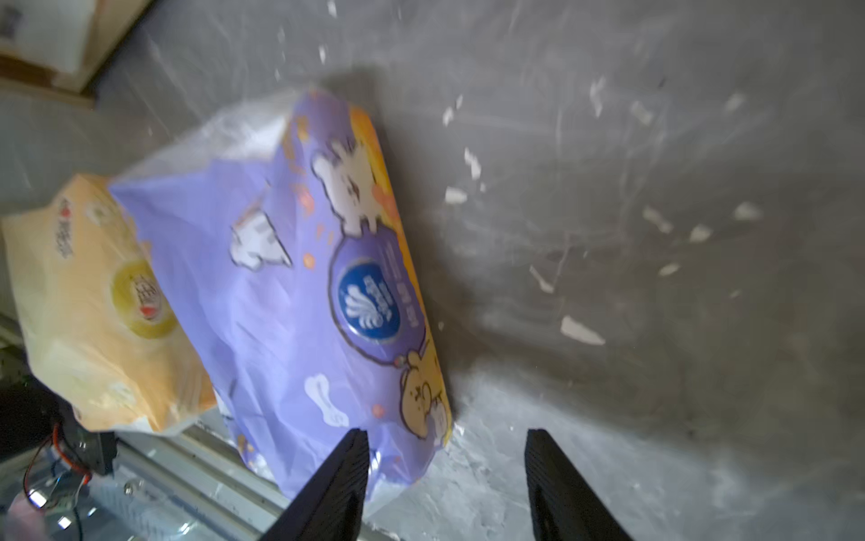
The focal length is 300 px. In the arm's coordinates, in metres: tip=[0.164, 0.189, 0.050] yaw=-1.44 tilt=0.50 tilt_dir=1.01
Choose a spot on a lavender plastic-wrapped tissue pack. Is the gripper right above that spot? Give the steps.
Lavender plastic-wrapped tissue pack: at (275, 245)
Where the gripper would land: (482, 378)
Gap right in the image ≈ -0.063 m
Gap up in the image ≈ 0.057 m
Image right, in the arm's axes = (cos(yaw), sin(yaw)) = (cos(-1.44), sin(-1.44)) = (0.130, -0.991)
Image up, in the arm's axes = (-sin(yaw), cos(yaw)) = (0.991, 0.130)
Move = gap right × image right + gap up × image up = -0.063 × (0.130, -0.991) + 0.057 × (0.991, 0.130) = (0.048, 0.070) m
New position = tip + move = (0.164, 0.189) + (0.048, 0.070) = (0.212, 0.259) m
Length of the move = √(0.048² + 0.070²) = 0.085 m
Lined up (within 0.02 m)? 0.085 ≥ 0.02, so no
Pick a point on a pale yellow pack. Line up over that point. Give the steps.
Pale yellow pack: at (112, 355)
Where the gripper would land: (482, 378)
Gap right in the image ≈ -0.170 m
Gap up in the image ≈ 0.003 m
Image right, in the arm's axes = (cos(yaw), sin(yaw)) = (cos(-1.44), sin(-1.44)) = (0.130, -0.991)
Image up, in the arm's axes = (-sin(yaw), cos(yaw)) = (0.991, 0.130)
Move = gap right × image right + gap up × image up = -0.170 × (0.130, -0.991) + 0.003 × (0.991, 0.130) = (-0.019, 0.169) m
New position = tip + move = (0.164, 0.189) + (-0.019, 0.169) = (0.145, 0.358) m
Length of the move = √((-0.019)² + 0.169²) = 0.170 m
Lined up already (within 0.02 m)? 0.170 ≥ 0.02, so no
